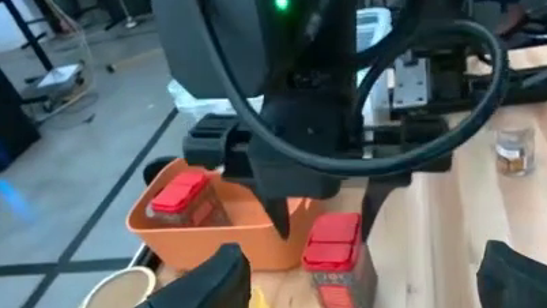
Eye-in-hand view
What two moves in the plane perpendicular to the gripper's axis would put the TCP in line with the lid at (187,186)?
Left 16.9 cm, then down 11.5 cm
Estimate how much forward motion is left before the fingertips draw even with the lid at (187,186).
38.6 cm
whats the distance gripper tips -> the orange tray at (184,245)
40.5 cm
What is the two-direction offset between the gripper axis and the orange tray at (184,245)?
Left 16.2 cm, then down 16.5 cm
